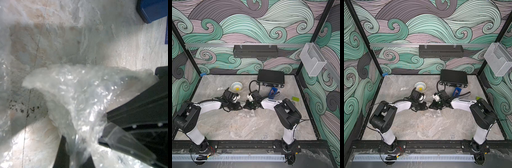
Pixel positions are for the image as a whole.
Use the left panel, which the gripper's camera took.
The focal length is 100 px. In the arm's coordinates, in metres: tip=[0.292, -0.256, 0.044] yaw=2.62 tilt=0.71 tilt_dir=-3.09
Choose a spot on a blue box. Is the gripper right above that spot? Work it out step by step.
Blue box: pixel (154, 3)
Spot straight below the gripper: (55, 119)
Gap right in the picture ≈ 0.191 m
Gap up in the picture ≈ 0.165 m
Picture right, in the arm's axes = (cos(yaw), sin(yaw)) = (cos(2.62), sin(2.62)) = (-0.867, 0.498)
Picture up, in the arm's axes = (-sin(yaw), cos(yaw)) = (-0.498, -0.867)
Move = gap right × picture right + gap up × picture up = 0.191 × (-0.867, 0.498) + 0.165 × (-0.498, -0.867) = (-0.248, -0.048) m
New position = tip + move = (0.292, -0.256) + (-0.248, -0.048) = (0.044, -0.304) m
Length of the move = √((-0.248)² + (-0.048)²) = 0.253 m
Lined up (within 0.02 m)? 0.253 ≥ 0.02, so no
